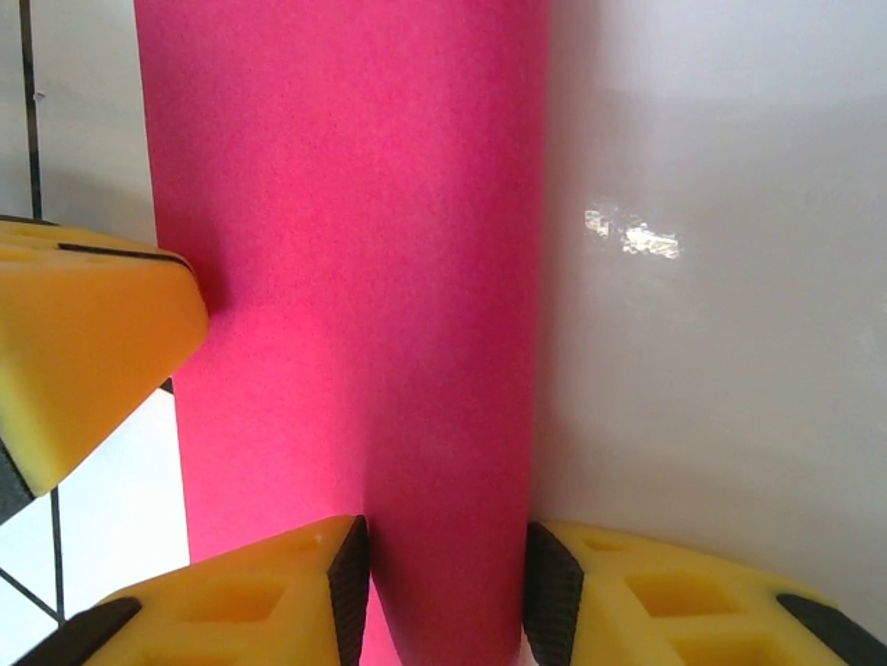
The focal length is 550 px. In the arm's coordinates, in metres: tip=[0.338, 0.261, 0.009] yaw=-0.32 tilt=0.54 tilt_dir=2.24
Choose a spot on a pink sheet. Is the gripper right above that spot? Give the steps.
Pink sheet: at (347, 146)
Going straight down, the gripper lands at: (455, 541)
Error right in the picture: about -0.012 m
Error up in the picture: about 0.065 m
Picture right, in the arm's axes = (cos(yaw), sin(yaw)) = (cos(-0.32), sin(-0.32)) = (0.949, -0.315)
Picture up, in the arm's axes = (-sin(yaw), cos(yaw)) = (0.315, 0.949)
Move = error right * picture right + error up * picture up = -0.012 * (0.949, -0.315) + 0.065 * (0.315, 0.949) = (0.009, 0.065) m
Goal = tip + move = (0.338, 0.261) + (0.009, 0.065) = (0.347, 0.326) m
Distance to move = sqrt(0.009^2 + 0.065^2) = 0.066 m
Lined up (within 0.02 m)? 0.066 >= 0.02, so no
